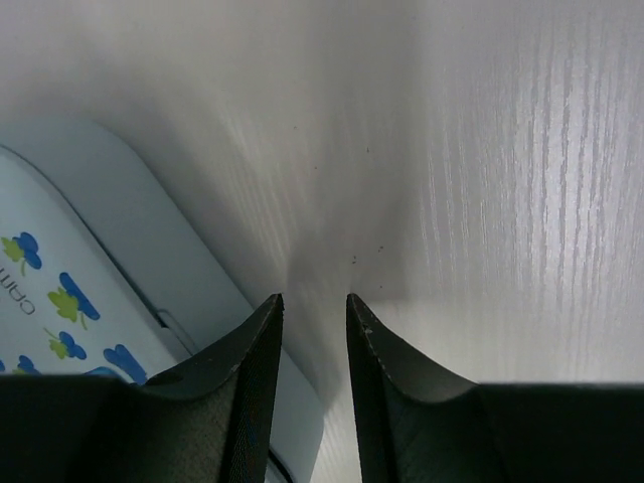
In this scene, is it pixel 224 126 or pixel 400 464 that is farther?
pixel 224 126

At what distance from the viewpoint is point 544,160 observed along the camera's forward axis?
0.368ft

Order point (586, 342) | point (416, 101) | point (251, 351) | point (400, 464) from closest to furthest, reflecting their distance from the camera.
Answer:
point (400, 464)
point (251, 351)
point (416, 101)
point (586, 342)

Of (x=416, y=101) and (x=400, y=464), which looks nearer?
(x=400, y=464)

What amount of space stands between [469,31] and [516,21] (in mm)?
11

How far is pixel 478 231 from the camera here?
0.13m

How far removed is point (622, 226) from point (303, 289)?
10.7 centimetres

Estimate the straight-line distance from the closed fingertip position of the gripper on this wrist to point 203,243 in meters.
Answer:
0.05

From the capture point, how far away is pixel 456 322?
0.14 meters

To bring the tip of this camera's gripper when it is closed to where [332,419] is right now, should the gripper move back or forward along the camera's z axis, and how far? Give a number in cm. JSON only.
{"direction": "forward", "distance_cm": 3.7}

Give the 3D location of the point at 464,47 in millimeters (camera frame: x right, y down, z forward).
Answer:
(38, -53, 105)

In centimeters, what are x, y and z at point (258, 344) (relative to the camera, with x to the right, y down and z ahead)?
(-1.6, 2.4, 9.6)

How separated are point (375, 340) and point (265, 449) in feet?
0.13

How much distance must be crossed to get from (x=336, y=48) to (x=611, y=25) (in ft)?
0.23

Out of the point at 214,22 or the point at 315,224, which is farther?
the point at 315,224

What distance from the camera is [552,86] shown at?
104 mm

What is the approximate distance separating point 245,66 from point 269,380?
3.72 inches

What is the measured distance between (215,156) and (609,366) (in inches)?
6.16

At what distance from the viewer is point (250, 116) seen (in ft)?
0.42

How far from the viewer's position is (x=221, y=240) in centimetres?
15.5

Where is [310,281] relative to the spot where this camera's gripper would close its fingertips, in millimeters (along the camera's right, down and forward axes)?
(-1, -6, 4)

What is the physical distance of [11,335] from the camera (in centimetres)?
13.5

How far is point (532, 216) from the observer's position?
0.12 m

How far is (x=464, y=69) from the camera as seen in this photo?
0.11 meters

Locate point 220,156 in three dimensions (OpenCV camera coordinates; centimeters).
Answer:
(-3.6, -3.1, 13.9)

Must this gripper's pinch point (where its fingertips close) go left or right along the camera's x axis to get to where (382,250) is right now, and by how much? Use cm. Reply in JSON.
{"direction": "right", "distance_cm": 2.5}

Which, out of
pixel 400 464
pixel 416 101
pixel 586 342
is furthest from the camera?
pixel 586 342
